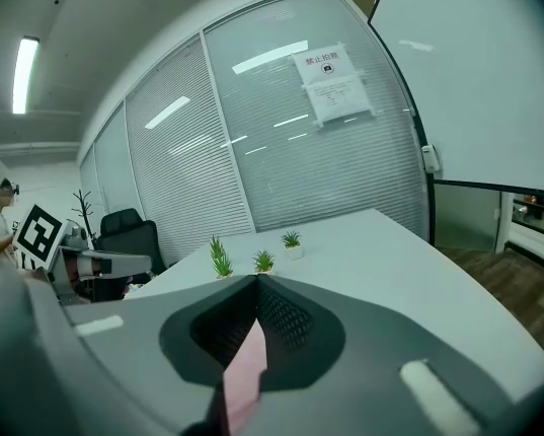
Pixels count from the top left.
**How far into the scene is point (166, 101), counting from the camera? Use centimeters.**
about 84.9 cm

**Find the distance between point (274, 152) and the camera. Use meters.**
about 0.821 m

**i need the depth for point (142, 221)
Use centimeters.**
about 100.3 cm

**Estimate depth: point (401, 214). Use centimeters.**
about 76.0 cm

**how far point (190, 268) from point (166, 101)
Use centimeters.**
about 126.2 cm

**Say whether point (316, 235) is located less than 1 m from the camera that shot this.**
yep

